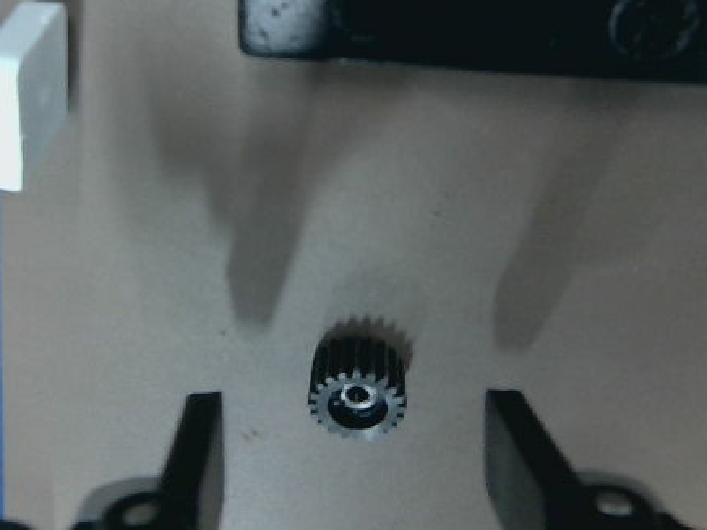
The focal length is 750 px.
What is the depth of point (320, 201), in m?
0.154
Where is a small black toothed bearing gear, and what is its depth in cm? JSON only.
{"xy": [357, 389], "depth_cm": 16.8}
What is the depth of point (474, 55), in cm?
12.5
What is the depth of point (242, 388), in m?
0.181
